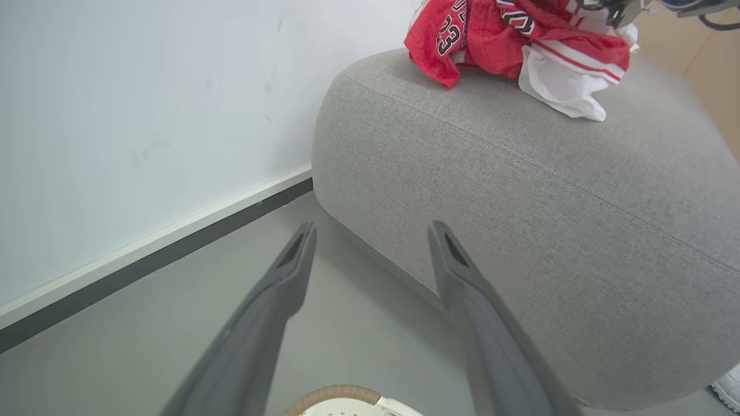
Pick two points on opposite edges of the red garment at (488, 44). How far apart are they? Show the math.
True size ≈ 23.0 cm
Opposite edges: (405, 44), (627, 44)
Size in pixels = 627 - 405 = 222 px
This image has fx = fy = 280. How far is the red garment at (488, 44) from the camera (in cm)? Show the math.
Depth = focal length * true size / size in pixels = 280 * 23.0 / 222 = 29.0 cm
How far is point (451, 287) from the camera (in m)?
0.089
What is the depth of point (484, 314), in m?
0.074
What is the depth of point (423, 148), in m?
0.321
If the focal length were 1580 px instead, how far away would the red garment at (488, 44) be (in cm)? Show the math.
Depth = focal length * true size / size in pixels = 1580 * 23.0 / 222 = 163.7 cm
